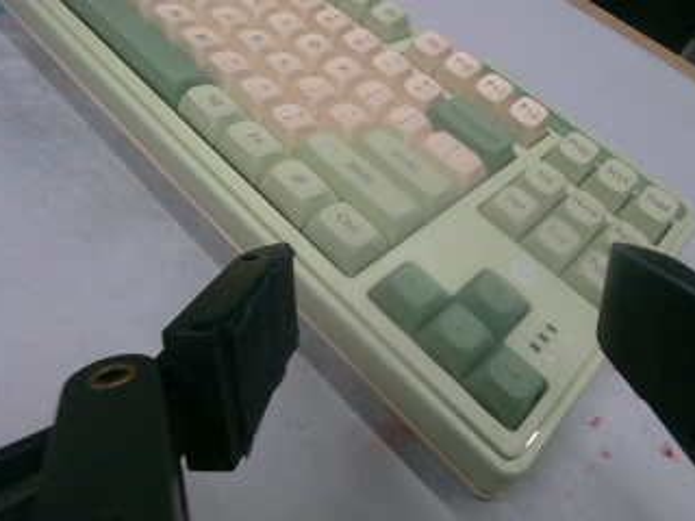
A tray lid slides in from the camera's right side. Which is hidden last: the green space bar or the Ctrl key at [339, 233]?
The green space bar
Going from the bottom of the image toward the top, which do you get to later: the Ctrl key at [339, 233] or the green space bar?
The green space bar
If a detector's box slid from the green space bar onto the Ctrl key at [339, 233] by mistake, did it slide left or right?
Right
